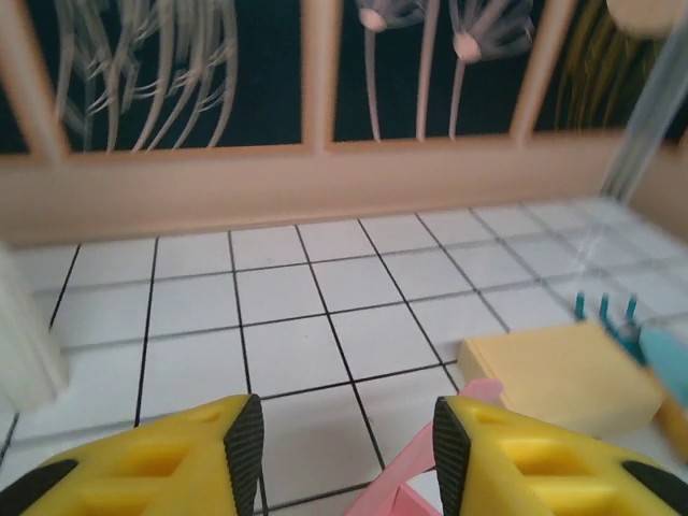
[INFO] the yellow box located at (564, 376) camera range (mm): 390
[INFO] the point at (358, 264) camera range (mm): 578
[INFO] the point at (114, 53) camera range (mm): 495
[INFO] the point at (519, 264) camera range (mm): 603
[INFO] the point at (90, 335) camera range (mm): 446
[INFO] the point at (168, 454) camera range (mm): 70
